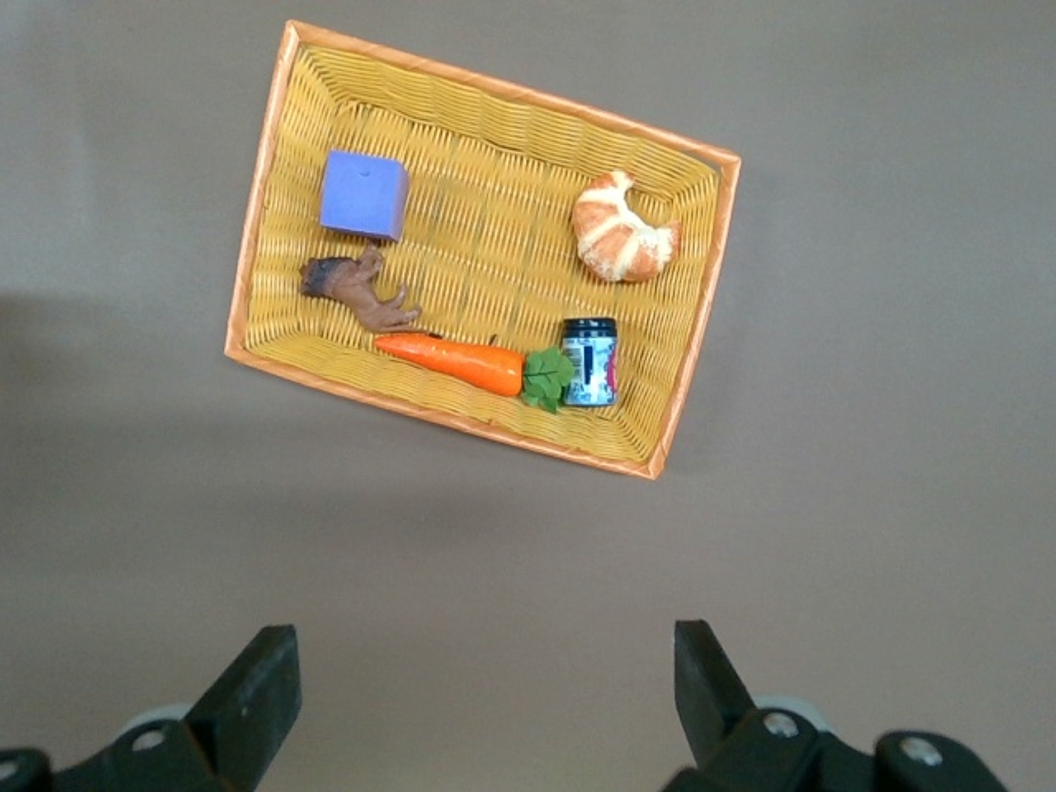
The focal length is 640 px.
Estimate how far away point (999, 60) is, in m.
0.59
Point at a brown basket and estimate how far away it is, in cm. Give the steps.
Position in the image: (500, 155)
Opposite edges: (251, 189), (706, 320)
Span in the image = sqrt((706 - 251)^2 + (320 - 189)^2) = 473 px
Actual span ≈ 39.6 cm
Distance = focal length * actual span / span in the image = 640 * 39.6 / 473 = 53.6 cm
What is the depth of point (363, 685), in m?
0.63
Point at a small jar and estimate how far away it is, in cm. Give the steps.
Position in the image: (588, 342)
Opposite edges: (589, 319), (589, 405)
Span in the image = 405 - 319 = 86 px
Actual span ≈ 7.6 cm
Distance = focal length * actual span / span in the image = 640 * 7.6 / 86 = 56.6 cm
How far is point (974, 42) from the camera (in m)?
0.59
